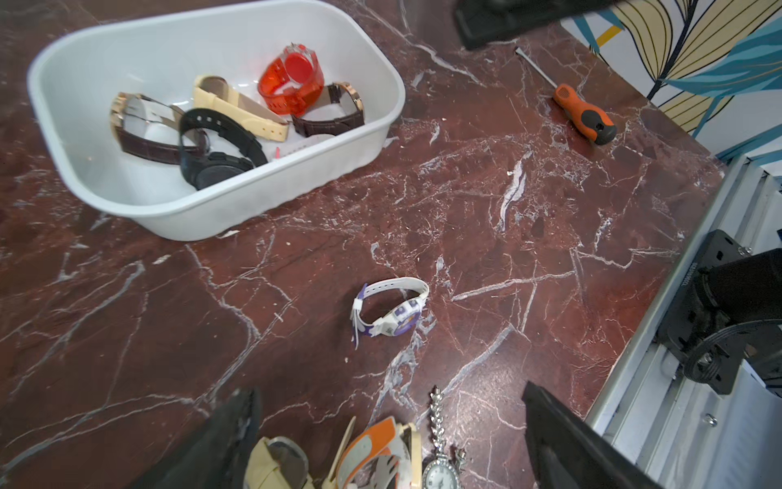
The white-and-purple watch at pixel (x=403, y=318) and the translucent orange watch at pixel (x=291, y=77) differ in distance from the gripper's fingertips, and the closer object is the white-and-purple watch.
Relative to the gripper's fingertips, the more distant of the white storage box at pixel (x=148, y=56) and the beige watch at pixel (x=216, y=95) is the white storage box.
